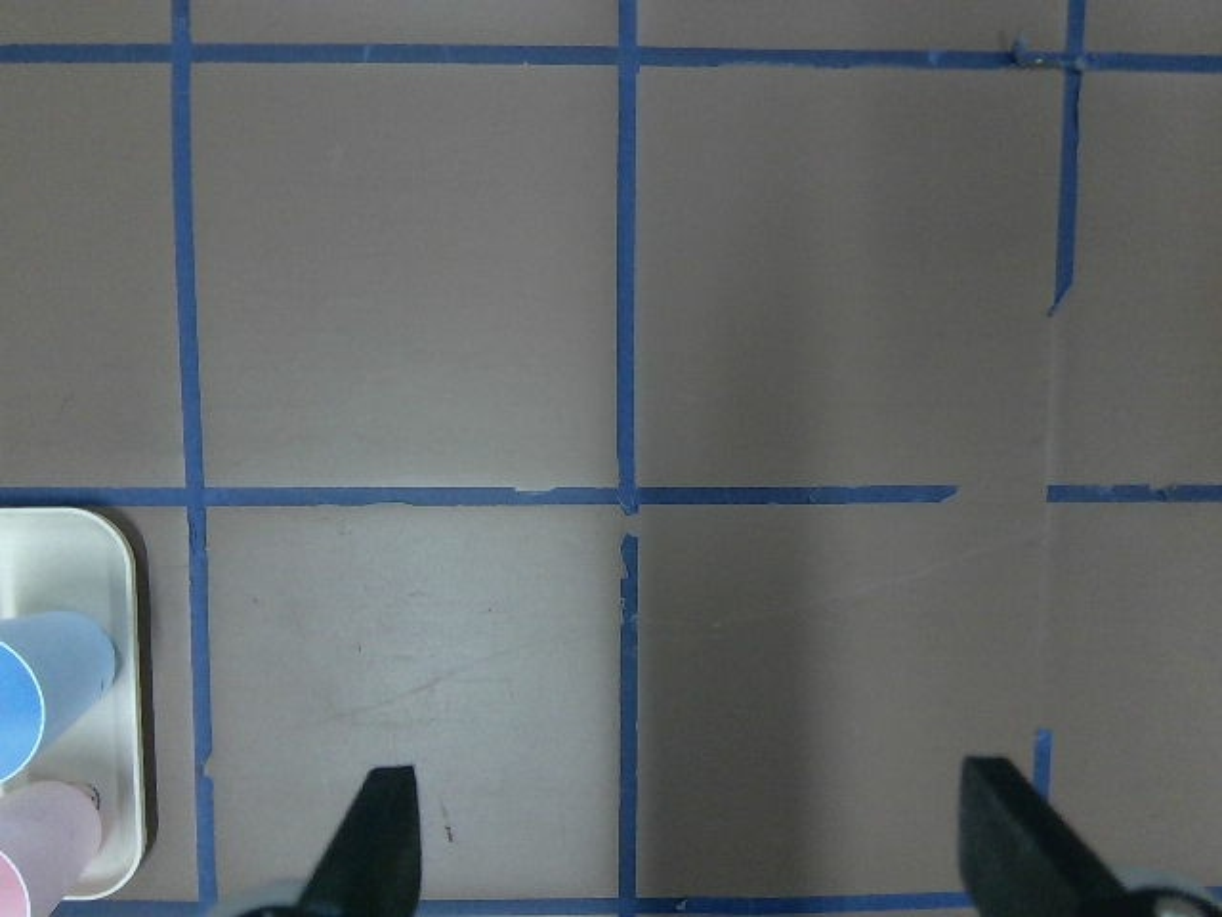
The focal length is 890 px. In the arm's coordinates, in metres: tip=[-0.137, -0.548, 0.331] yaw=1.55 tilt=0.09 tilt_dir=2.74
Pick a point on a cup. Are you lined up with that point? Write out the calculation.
Cup: pixel (58, 658)
Where the gripper would land: (624, 546)
Offset right in the picture ≈ -0.284 m
Offset up in the picture ≈ -0.042 m
Picture right, in the arm's axes = (cos(yaw), sin(yaw)) = (cos(1.55), sin(1.55)) = (0.021, 1.000)
Picture up, in the arm's axes = (-sin(yaw), cos(yaw)) = (-1.000, 0.021)
Move = offset right * picture right + offset up * picture up = -0.284 * (0.021, 1.000) + (-0.042) * (-1.000, 0.021) = (0.036, -0.285) m
Target = tip + move = (-0.137, -0.548) + (0.036, -0.285) = (-0.101, -0.833) m
Length of the move = sqrt(0.036^2 + (-0.285)^2) = 0.287 m
Lined up (within 0.02 m)? 0.287 >= 0.02, so no
